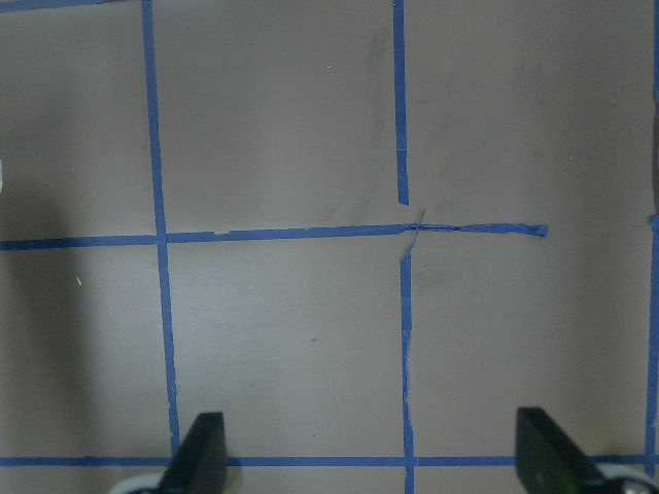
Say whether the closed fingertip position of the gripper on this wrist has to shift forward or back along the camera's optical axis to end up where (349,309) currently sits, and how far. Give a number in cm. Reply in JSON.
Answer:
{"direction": "forward", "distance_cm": 31.3}

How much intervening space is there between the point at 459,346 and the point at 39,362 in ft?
1.428

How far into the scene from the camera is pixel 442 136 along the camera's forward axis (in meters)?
0.453

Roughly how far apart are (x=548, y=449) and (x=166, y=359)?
43.7 cm

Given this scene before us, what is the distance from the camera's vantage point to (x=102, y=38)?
46.8cm

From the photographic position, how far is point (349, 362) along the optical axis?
1.570 feet

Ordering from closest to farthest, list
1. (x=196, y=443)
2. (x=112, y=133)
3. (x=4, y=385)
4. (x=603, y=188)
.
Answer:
(x=196, y=443), (x=603, y=188), (x=112, y=133), (x=4, y=385)

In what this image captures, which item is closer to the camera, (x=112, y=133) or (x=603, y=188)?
(x=603, y=188)

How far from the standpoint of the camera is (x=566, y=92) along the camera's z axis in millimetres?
441

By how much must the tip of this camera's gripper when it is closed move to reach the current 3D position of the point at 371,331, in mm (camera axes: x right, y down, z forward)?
(28, 25, 314)

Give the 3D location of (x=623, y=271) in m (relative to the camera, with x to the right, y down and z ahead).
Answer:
(0.277, 0.021, 0.452)

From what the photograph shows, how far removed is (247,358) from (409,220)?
8.39 inches

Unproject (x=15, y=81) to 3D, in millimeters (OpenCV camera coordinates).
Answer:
(-317, -168, 478)

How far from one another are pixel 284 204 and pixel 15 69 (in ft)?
0.996

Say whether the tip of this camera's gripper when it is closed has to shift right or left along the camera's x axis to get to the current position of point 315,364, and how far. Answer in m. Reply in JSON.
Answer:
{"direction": "left", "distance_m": 0.028}

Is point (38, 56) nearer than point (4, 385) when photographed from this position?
Yes

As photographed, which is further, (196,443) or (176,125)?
(176,125)

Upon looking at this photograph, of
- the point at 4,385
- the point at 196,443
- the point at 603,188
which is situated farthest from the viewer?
the point at 4,385

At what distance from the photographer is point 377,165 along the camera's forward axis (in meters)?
0.460

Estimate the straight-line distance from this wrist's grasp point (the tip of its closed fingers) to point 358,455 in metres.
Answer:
0.360

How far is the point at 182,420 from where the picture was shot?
0.496 meters

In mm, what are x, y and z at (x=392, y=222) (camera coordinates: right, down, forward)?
(60, -25, 464)

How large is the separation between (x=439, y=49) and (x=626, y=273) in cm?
27.5

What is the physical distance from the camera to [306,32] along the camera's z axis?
1.488 feet

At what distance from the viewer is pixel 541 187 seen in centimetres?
45.1

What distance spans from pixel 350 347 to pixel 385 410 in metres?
0.073

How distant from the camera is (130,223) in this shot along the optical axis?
482 mm
